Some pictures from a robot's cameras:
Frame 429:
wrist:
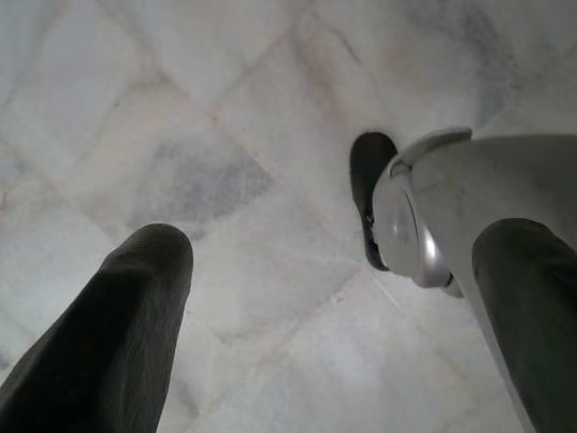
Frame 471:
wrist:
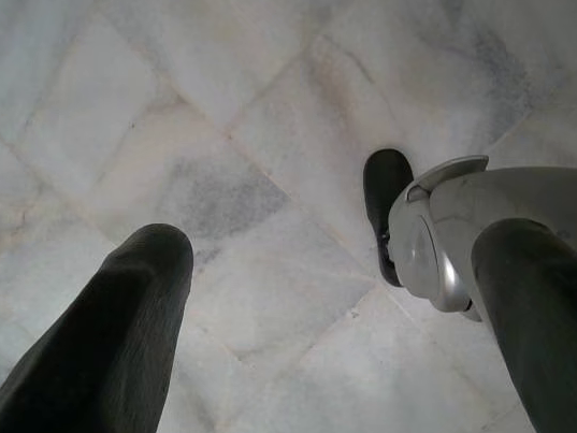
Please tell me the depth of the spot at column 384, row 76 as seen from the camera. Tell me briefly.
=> 56.4 centimeters, roughly.
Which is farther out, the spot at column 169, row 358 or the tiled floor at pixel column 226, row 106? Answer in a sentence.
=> The tiled floor at pixel column 226, row 106 is more distant.
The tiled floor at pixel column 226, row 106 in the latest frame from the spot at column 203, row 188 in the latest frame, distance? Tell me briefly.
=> Looks like 11.6 centimeters.
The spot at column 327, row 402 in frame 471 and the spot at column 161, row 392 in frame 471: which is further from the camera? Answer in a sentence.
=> The spot at column 327, row 402 in frame 471 sits farther back.
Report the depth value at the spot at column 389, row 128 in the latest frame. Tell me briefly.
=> 57.1 centimeters.
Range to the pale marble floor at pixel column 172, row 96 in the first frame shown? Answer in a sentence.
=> That's 59.3 centimeters.
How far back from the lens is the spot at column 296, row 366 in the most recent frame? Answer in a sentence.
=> It's about 63.3 centimeters away.
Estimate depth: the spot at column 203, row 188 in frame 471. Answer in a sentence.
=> That's 61.5 centimeters.
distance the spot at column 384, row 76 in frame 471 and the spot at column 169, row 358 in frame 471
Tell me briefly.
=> Looks like 54.3 centimeters.
